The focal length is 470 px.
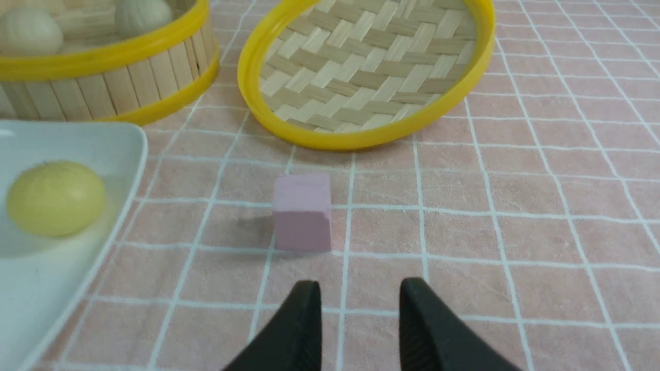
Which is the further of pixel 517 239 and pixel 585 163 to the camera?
pixel 585 163

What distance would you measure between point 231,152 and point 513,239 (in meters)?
0.217

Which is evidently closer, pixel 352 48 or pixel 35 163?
pixel 35 163

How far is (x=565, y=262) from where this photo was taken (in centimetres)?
28.5

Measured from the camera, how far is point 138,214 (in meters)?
0.320

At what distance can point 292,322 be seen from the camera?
0.092 meters

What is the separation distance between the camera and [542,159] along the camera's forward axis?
35.9cm

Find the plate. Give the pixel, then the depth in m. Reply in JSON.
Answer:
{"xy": [61, 279], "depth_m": 0.275}

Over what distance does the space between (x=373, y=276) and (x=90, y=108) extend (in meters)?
0.263

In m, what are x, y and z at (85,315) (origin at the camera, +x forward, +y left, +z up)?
(0.263, 0.142, -0.068)

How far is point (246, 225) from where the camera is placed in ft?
1.019

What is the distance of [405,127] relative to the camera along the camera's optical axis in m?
0.348

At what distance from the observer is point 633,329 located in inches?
9.84

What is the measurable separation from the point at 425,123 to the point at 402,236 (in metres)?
0.097

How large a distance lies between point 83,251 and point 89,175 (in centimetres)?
4.7

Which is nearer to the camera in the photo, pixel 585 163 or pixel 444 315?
pixel 444 315

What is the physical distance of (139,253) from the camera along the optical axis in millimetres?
295

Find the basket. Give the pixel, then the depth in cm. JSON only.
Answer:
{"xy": [118, 77], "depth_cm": 36.6}

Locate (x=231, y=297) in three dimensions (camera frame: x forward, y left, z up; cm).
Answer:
(27.0, 6.3, -5.9)
